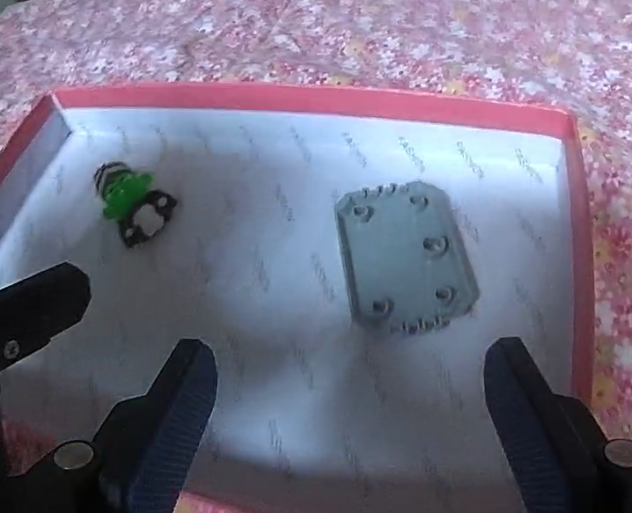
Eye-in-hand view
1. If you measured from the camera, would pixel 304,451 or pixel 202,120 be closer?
Pixel 304,451
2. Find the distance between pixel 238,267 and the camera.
22.4 cm
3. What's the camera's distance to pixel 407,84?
31.3 cm
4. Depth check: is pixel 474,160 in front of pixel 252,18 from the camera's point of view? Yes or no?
Yes
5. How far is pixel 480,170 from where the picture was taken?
22.9 cm
